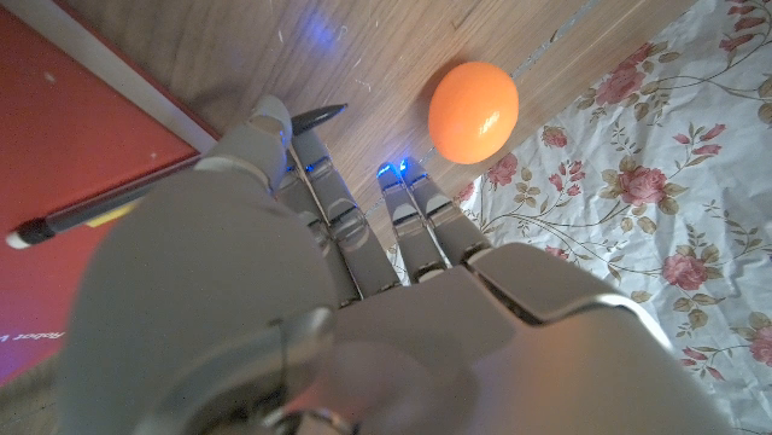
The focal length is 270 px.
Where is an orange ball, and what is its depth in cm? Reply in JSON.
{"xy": [473, 111], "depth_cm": 20.8}
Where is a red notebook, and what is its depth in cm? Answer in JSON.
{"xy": [72, 110], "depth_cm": 9.0}
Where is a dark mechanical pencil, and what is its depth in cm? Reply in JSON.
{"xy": [72, 218], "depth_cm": 11.9}
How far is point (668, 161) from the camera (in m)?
0.398
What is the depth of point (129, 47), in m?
0.115
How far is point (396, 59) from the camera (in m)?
0.195
